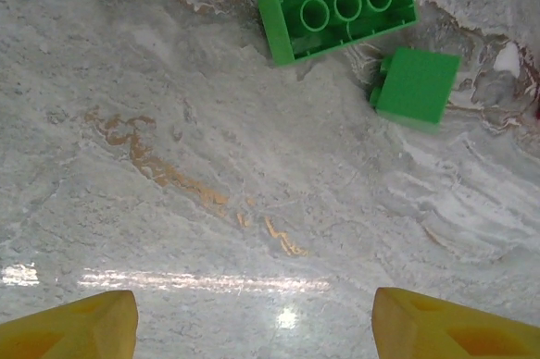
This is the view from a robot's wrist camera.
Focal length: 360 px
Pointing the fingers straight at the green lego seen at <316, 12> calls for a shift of 2.6 centimetres right and 6.7 centimetres up.
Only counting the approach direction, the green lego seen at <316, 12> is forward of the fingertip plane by 9.5 centimetres.
